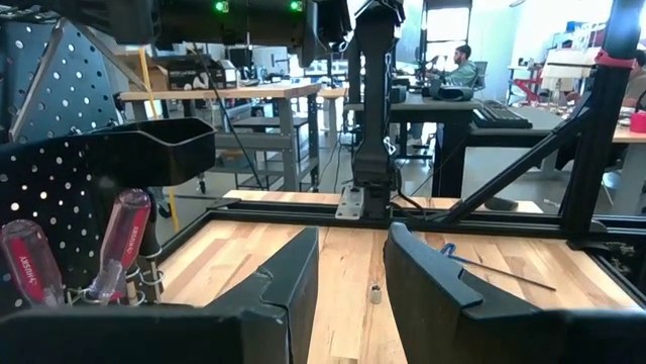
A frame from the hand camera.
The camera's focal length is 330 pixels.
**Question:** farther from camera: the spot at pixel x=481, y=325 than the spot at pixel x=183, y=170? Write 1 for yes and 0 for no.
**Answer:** 0

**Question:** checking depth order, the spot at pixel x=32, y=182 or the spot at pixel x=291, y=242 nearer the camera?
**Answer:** The spot at pixel x=291, y=242

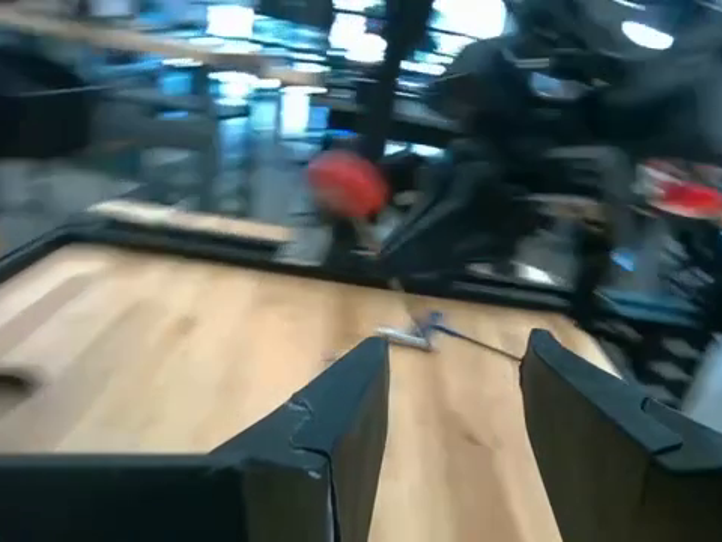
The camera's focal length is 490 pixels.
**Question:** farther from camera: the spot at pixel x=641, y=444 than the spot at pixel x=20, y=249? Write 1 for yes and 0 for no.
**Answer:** 0

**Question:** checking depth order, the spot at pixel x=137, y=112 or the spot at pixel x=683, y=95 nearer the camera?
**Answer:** The spot at pixel x=683, y=95

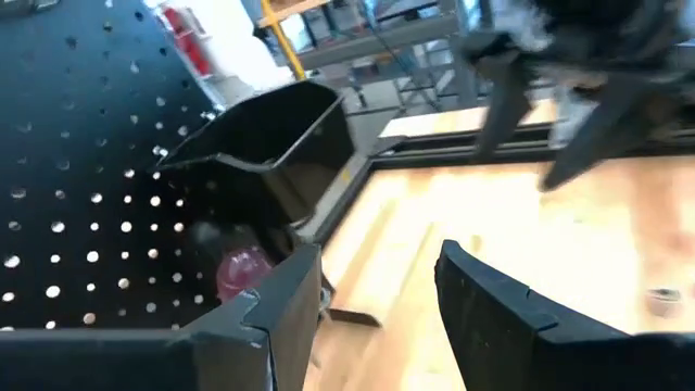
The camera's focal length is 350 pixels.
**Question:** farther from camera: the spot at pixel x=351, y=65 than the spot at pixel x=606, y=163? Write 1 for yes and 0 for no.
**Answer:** 1

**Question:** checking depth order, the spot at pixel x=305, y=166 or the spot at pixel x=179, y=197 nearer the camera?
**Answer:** The spot at pixel x=305, y=166

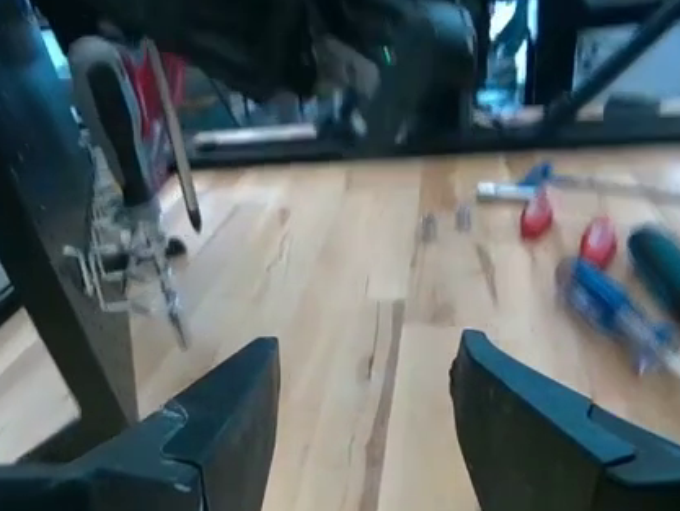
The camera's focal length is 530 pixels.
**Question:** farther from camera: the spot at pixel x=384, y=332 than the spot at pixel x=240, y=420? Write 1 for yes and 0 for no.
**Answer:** 1

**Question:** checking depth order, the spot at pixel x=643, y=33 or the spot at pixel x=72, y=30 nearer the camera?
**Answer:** The spot at pixel x=72, y=30

